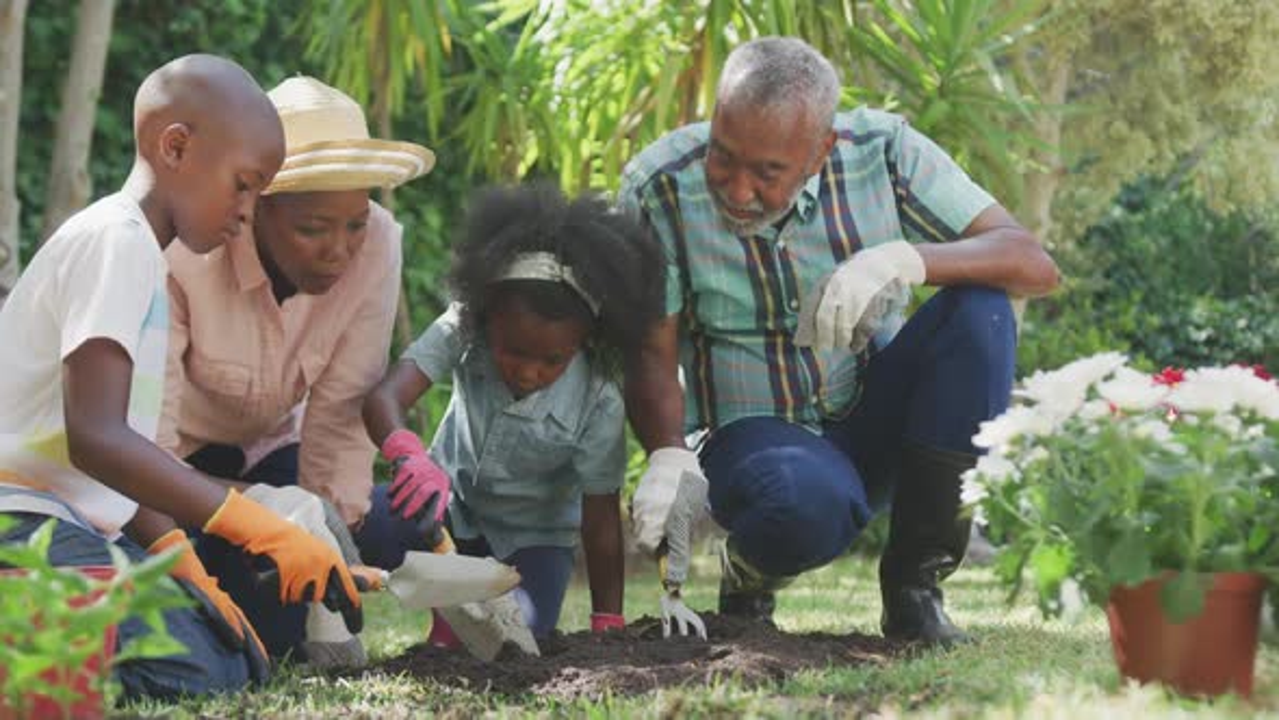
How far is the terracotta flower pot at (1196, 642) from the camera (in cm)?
217.0
